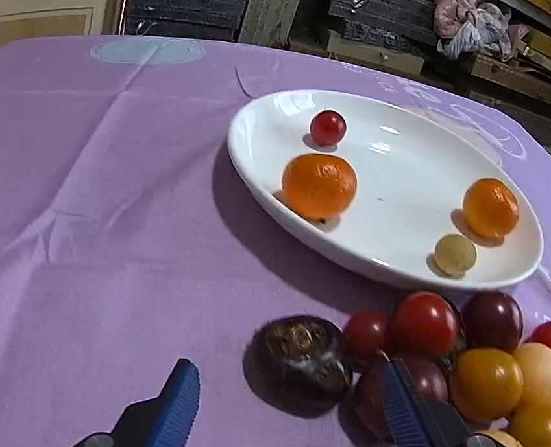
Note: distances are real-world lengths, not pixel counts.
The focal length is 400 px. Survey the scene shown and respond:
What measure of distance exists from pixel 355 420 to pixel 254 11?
4.302 ft

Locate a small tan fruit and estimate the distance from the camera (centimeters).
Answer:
(455,253), 23.2 centimeters

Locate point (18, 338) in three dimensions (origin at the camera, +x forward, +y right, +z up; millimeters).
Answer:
(158, -125, -52)

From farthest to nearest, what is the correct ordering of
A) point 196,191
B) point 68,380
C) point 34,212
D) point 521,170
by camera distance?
1. point 521,170
2. point 196,191
3. point 34,212
4. point 68,380

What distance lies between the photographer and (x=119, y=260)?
21.0 cm

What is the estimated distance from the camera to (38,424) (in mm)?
130

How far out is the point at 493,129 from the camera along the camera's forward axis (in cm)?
57.4

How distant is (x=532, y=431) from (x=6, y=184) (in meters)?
0.352

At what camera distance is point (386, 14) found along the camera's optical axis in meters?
1.177

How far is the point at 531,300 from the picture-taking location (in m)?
0.256

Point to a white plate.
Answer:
[250, 160]

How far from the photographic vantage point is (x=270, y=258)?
0.235 m

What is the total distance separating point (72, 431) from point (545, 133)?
174.4 centimetres

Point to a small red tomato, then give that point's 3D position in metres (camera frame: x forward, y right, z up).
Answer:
(329, 127), at (0.329, 0.045, 0.081)

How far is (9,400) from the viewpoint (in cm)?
13.4

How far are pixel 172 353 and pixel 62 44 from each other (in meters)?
0.551

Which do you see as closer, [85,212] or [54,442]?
[54,442]

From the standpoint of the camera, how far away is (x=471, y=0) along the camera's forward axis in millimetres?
1132

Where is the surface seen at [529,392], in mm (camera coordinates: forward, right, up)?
(164, 134, -86)

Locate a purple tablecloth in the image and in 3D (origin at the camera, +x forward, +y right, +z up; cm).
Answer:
(31,245), at (20.4, -14.4, -0.9)

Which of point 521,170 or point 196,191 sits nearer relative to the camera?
point 196,191

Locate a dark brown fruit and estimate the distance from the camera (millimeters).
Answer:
[302, 365], 158 millimeters
